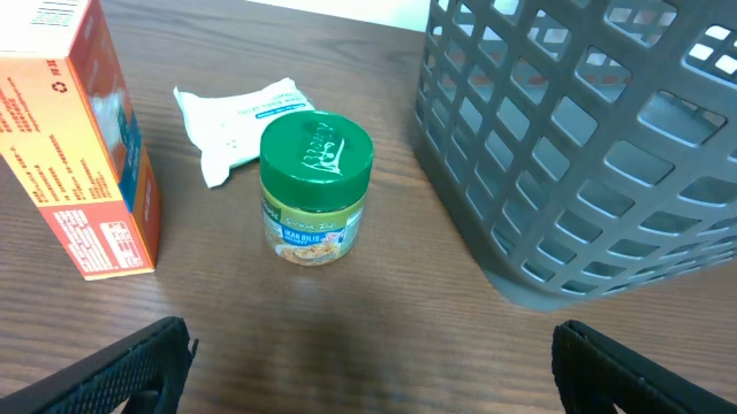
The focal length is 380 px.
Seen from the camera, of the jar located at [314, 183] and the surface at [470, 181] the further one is the surface at [470, 181].
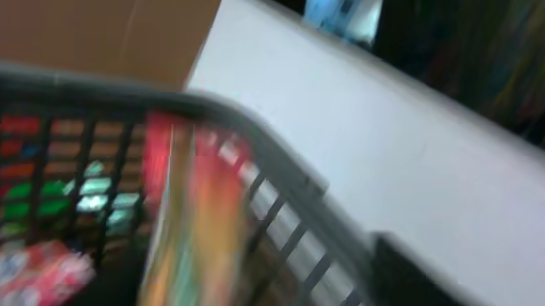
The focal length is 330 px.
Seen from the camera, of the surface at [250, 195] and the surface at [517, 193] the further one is the surface at [517, 193].
